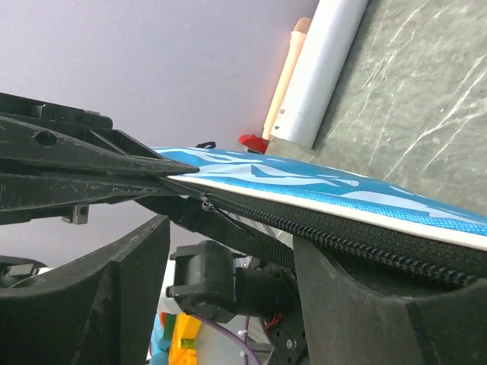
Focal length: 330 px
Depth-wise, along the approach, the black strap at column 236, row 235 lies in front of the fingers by 30 millimetres.
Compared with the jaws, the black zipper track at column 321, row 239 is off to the right.
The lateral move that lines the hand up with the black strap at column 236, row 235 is 1 millimetre right.
